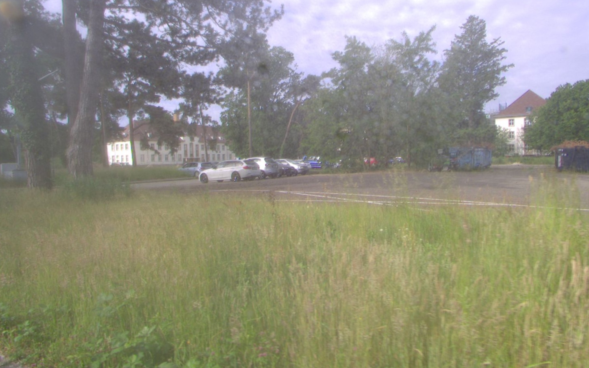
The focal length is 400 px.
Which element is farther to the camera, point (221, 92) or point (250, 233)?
point (221, 92)

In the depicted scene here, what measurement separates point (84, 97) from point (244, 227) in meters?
11.0

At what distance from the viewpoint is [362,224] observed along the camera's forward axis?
481 centimetres

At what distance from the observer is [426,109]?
26.8 meters

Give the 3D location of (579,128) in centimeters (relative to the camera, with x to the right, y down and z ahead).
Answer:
(4722, -873, 6413)

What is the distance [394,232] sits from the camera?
498 cm

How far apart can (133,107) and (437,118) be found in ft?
95.0

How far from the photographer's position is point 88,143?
14.2 m

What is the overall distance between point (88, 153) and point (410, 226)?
12.9 metres

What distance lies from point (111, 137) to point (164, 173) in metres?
50.3

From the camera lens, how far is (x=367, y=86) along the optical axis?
28.7m

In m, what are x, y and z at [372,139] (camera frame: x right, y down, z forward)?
(6.02, -3.23, 30.21)

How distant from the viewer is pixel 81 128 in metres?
14.1

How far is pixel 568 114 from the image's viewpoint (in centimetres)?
6255

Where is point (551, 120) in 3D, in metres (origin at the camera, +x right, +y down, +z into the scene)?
(43.62, -10.42, 65.74)

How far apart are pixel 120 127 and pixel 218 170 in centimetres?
6064

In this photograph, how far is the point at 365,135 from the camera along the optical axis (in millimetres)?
29133

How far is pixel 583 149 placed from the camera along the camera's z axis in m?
25.0

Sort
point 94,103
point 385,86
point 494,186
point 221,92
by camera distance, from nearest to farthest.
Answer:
point 94,103 < point 494,186 < point 221,92 < point 385,86

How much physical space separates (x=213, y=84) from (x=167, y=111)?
97.1ft

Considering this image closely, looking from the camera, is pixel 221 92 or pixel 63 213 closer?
pixel 63 213

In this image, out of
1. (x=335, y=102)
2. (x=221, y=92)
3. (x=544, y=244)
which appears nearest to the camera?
(x=544, y=244)
